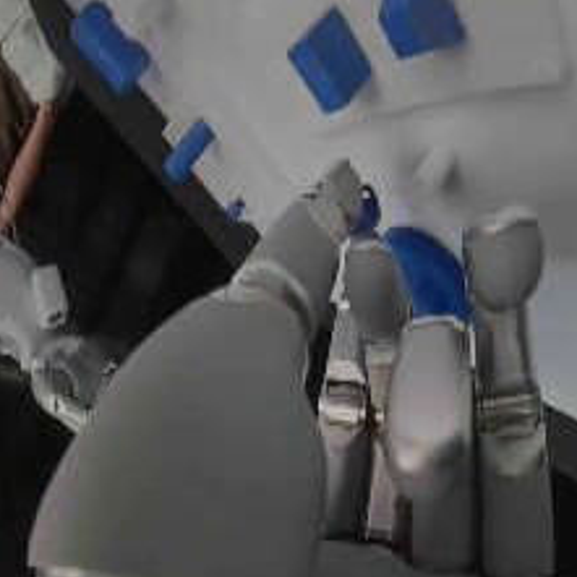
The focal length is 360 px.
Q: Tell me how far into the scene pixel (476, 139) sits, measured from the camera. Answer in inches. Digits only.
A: 4.1
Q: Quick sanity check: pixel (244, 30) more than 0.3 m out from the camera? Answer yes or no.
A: No.
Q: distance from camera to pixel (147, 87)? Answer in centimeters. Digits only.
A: 29.2
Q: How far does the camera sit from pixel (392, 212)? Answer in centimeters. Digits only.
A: 17.1
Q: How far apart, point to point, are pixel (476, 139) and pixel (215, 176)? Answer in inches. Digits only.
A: 9.4
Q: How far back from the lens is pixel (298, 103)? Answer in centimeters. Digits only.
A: 15.7
